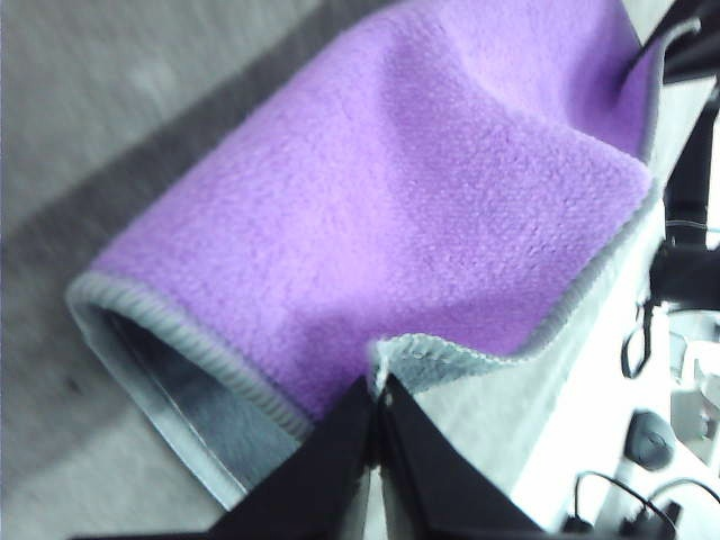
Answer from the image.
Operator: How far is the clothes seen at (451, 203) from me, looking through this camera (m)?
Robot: Approximately 0.162 m.
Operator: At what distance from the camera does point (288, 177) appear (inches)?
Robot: Approximately 5.0 in.
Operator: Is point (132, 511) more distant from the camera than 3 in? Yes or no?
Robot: Yes.
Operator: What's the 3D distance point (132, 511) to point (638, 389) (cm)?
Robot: Approximately 53.1 cm.
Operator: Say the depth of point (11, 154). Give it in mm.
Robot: Approximately 97 mm.
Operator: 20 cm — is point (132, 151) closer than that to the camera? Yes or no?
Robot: Yes.
